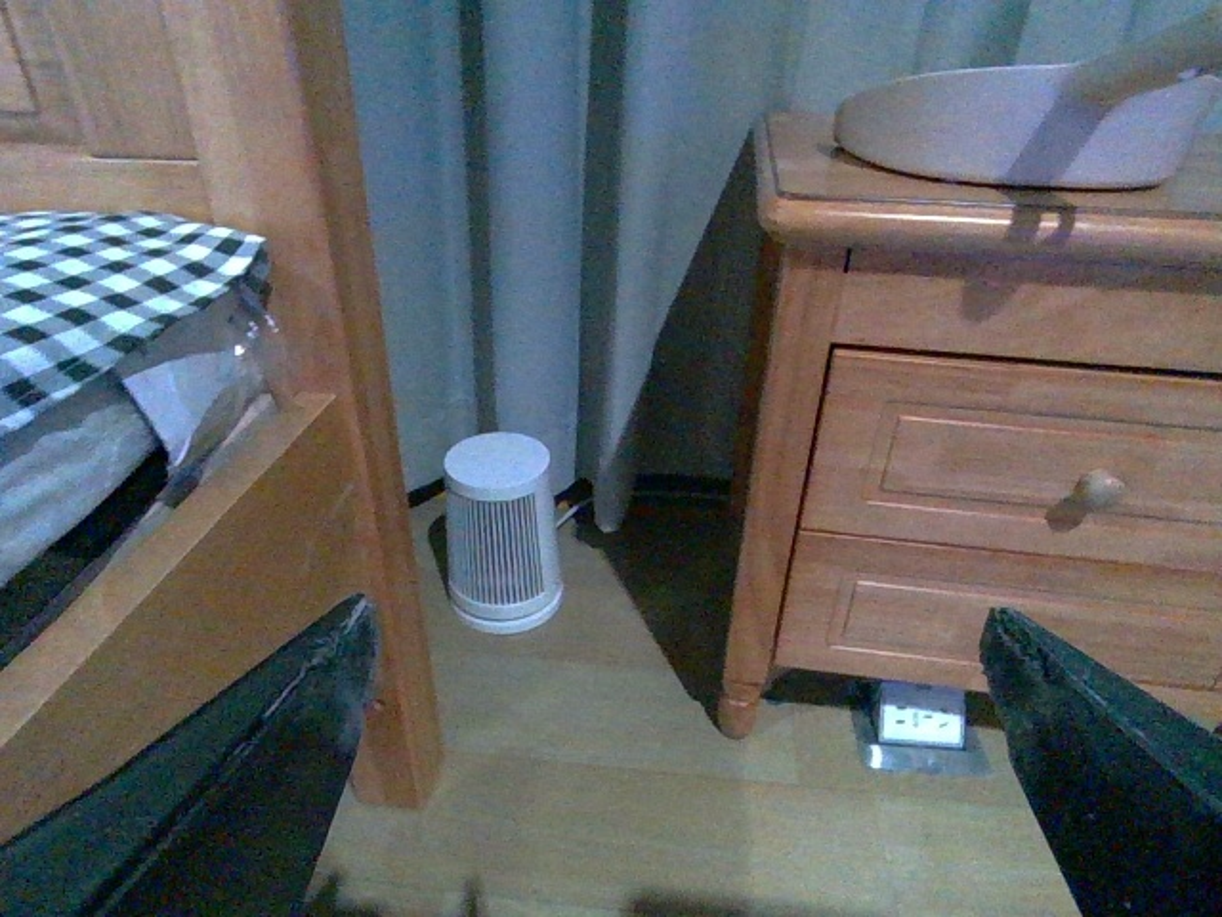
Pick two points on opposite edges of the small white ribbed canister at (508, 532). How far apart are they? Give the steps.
Actual size ≈ 11.9 cm
Opposite edges: (447, 534), (556, 531)
Apparent size = √((556 - 447)² + (534 - 531)²) = 109 px
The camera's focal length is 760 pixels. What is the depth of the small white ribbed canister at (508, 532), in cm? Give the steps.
Depth = focal length · actual size / apparent size = 760 · 11.9 / 109 = 83.0 cm
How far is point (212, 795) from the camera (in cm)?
6.8
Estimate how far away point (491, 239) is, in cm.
77.1
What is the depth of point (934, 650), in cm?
59.0
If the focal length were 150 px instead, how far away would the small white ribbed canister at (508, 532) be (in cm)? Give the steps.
Depth = focal length · actual size / apparent size = 150 · 11.9 / 109 = 16.4 cm
